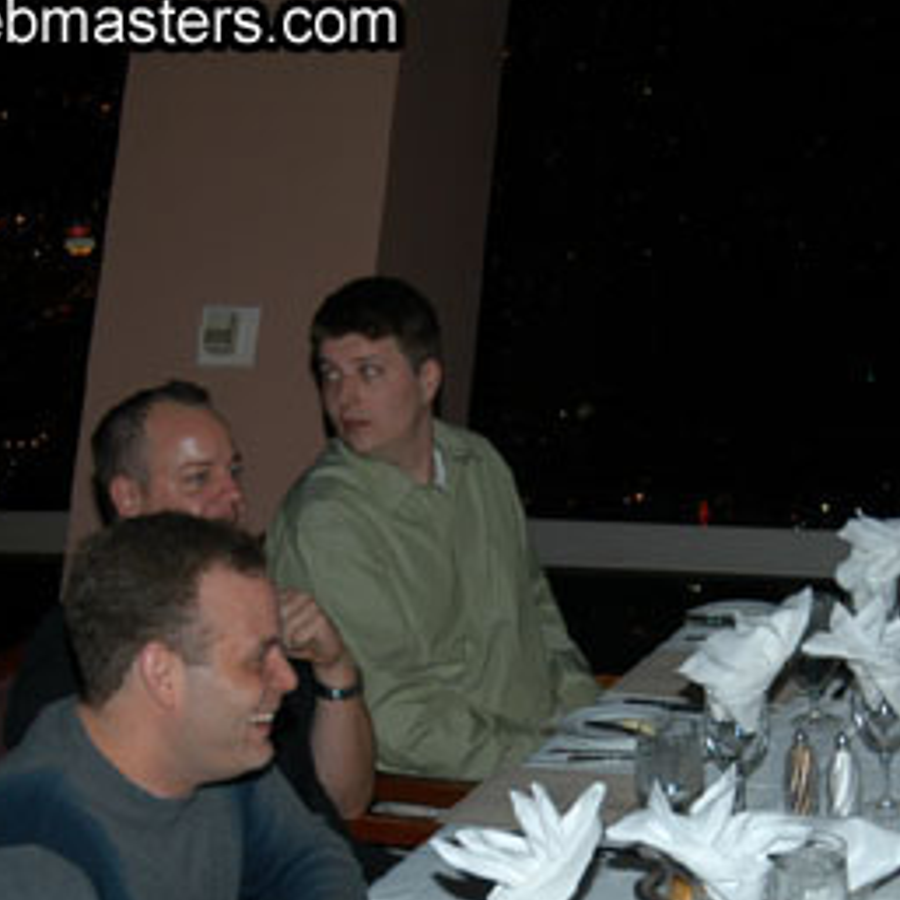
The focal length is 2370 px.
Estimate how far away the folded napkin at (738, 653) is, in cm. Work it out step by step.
Opposite edges: (811, 590), (739, 732)
Real size ~ 19.9 cm
Size in the image = sqrt((811 - 739)**2 + (732 - 590)**2) = 159 px
Depth = focal length * real size / size in the image = 2370 * 19.9 / 159 = 296.6 cm
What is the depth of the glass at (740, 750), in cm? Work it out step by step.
Opposite edges: (711, 705), (748, 807)
Real size ~ 13.7 cm
Size in the image = sqrt((748 - 711)**2 + (807 - 705)**2) = 109 px
Depth = focal length * real size / size in the image = 2370 * 13.7 / 109 = 297.9 cm
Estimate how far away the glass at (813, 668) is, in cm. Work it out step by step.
Opposite edges: (828, 591), (816, 716)
Real size ~ 17.1 cm
Size in the image = sqrt((828 - 816)**2 + (716 - 591)**2) = 126 px
Depth = focal length * real size / size in the image = 2370 * 17.1 / 126 = 321.6 cm
